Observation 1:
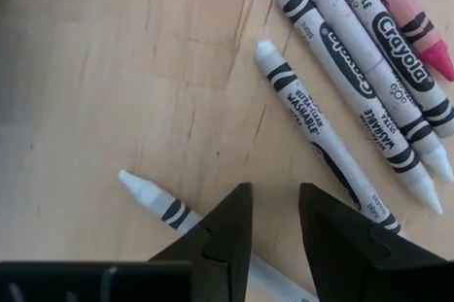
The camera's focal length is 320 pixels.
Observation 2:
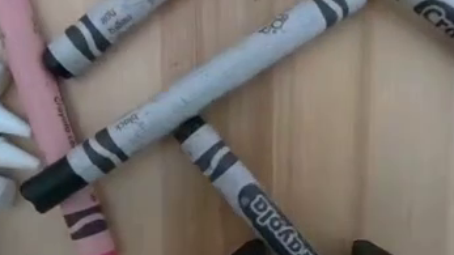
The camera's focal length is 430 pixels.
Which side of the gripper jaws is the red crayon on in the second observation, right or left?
left
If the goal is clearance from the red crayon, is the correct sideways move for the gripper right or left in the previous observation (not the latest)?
left
